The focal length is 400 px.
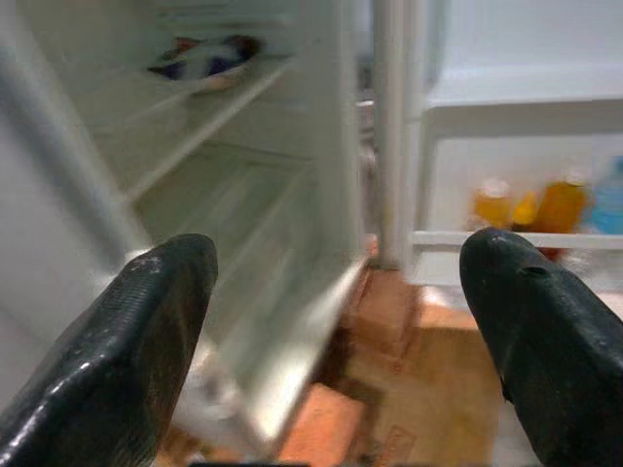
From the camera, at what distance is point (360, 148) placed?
0.66m

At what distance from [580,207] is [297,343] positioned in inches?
19.32

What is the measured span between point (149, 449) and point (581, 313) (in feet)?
0.25

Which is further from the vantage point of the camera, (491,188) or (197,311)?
(491,188)

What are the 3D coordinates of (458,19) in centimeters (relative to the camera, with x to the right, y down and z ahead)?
(18.5, -27.4, 50.4)

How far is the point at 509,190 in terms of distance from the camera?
60.3cm

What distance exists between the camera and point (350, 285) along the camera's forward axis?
31.75 inches

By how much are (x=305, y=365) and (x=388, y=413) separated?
0.959ft

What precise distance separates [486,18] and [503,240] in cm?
51.8

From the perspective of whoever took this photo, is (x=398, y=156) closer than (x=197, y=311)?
No

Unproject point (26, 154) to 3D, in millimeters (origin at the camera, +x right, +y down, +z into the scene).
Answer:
(-140, -39, 193)

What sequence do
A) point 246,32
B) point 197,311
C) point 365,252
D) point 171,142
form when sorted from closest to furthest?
point 197,311, point 171,142, point 246,32, point 365,252

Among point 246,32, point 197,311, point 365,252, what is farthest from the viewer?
point 365,252

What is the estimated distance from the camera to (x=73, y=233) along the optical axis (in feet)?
0.77

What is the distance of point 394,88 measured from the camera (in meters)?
0.58

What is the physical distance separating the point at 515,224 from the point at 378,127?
10.00 inches

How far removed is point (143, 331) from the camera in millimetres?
62

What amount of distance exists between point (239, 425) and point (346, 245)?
0.44 meters

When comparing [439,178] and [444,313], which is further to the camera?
[444,313]

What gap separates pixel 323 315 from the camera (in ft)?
2.47

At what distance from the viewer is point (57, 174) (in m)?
0.20

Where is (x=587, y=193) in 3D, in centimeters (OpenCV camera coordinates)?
(38.2, -5.7, 54.9)

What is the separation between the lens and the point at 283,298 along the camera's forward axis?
734 mm
